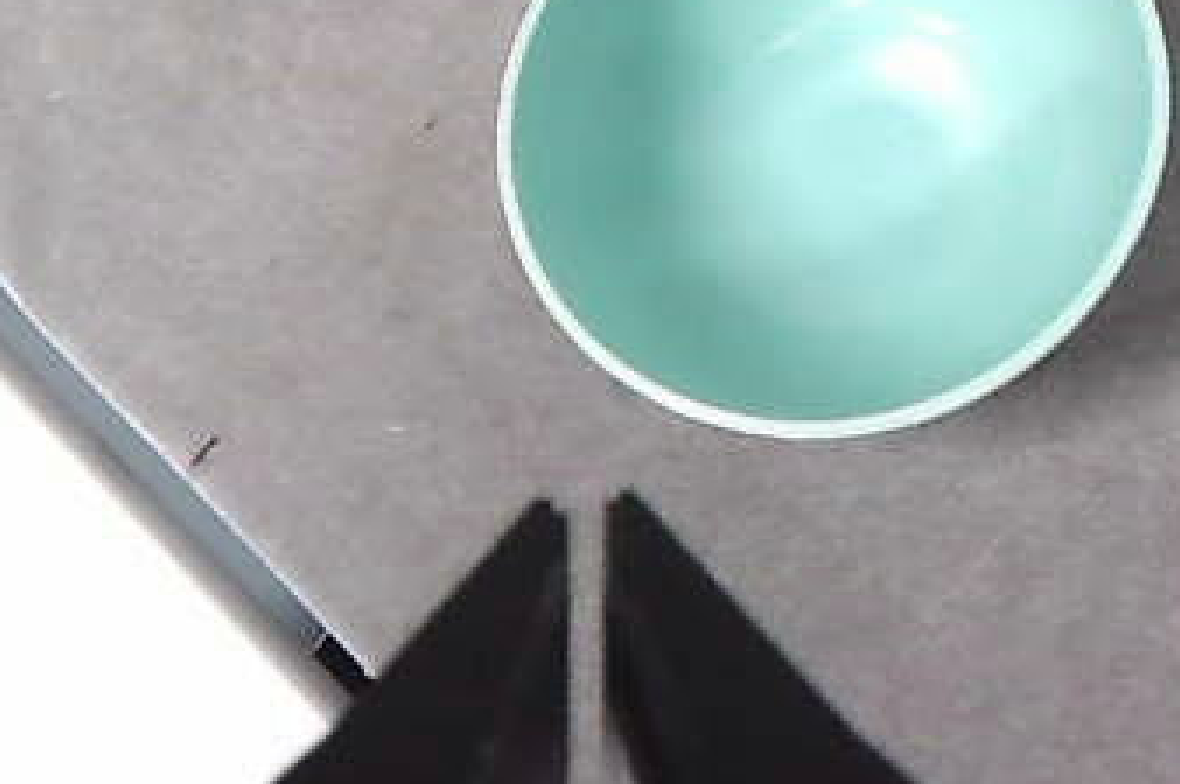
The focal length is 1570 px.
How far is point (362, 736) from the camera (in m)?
0.086
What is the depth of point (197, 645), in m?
0.347
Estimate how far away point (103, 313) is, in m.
0.387
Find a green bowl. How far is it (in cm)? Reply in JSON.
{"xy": [835, 124], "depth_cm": 33.8}
